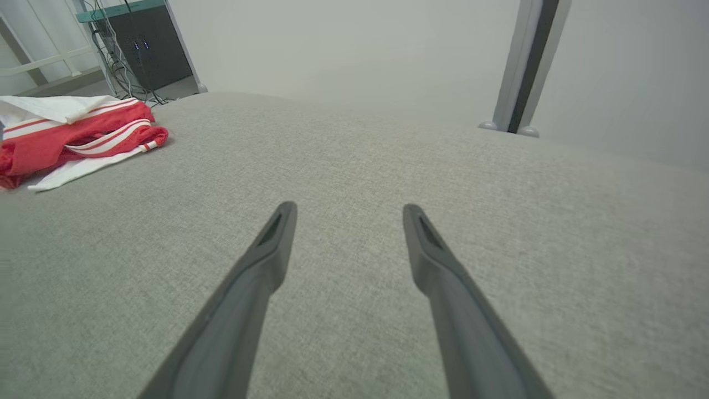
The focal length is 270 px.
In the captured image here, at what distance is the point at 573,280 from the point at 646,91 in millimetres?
497

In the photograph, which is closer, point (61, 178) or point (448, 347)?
point (448, 347)

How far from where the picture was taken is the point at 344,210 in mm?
205

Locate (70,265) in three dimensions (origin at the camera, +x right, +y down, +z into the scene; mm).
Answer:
(-207, 50, 189)

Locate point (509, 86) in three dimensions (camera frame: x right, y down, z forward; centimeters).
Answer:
(30.3, -21.6, 51.9)

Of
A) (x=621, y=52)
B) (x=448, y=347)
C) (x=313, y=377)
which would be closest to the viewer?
(x=448, y=347)

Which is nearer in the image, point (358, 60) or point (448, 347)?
point (448, 347)

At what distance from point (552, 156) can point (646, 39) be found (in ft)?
1.148

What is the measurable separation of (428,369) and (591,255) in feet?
0.413

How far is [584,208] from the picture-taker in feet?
0.627

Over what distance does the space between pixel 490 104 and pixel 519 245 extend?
18.74 inches

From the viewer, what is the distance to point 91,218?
8.96 inches

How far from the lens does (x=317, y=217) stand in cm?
20.2

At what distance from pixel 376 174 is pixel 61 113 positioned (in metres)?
0.378

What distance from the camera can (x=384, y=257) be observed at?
17.0 cm

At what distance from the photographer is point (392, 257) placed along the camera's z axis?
6.64 inches

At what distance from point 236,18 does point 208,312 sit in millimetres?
903

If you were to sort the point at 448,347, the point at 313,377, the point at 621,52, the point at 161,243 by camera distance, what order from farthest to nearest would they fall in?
the point at 621,52 → the point at 161,243 → the point at 313,377 → the point at 448,347

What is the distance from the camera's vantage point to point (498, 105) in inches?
21.54

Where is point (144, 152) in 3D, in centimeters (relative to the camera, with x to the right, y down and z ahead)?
(-24.8, -5.4, 31.6)

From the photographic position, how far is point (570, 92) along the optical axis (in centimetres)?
47.6

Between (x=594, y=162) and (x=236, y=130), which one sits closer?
(x=594, y=162)

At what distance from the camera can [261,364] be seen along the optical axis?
0.129m
